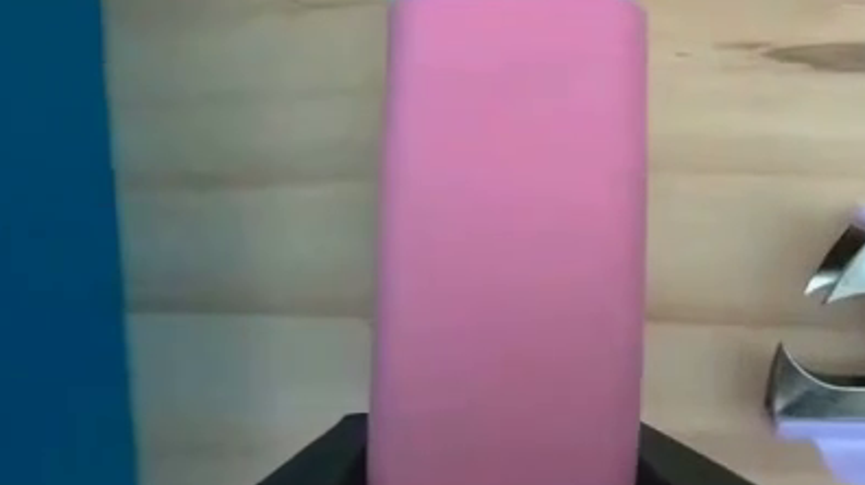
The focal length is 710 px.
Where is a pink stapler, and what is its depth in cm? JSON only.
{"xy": [503, 252], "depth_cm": 8.3}
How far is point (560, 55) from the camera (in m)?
0.083
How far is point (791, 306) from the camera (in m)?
0.138
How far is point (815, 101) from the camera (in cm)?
13.2
